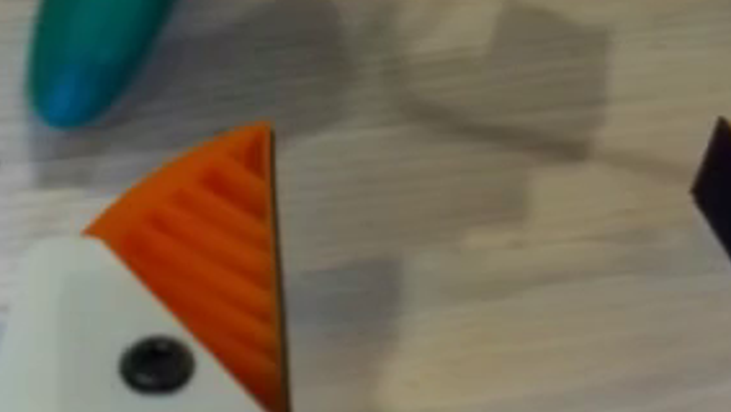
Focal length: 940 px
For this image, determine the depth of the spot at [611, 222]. 31.1cm
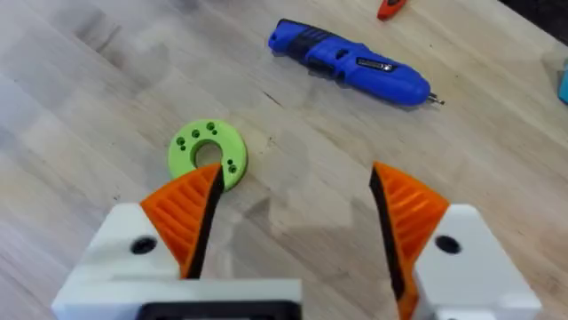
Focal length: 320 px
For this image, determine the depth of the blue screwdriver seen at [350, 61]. 37.0cm
